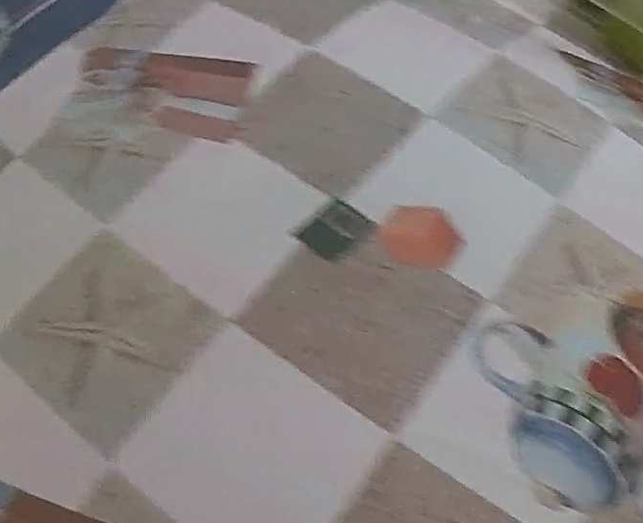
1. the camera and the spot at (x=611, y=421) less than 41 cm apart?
yes
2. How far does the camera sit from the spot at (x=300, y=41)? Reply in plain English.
I'd estimate 26.9 cm.
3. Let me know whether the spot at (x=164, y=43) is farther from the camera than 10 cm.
yes
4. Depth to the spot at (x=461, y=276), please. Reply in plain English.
The depth is 20.7 cm.
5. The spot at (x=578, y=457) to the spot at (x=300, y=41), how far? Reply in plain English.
It's about 21.6 cm.
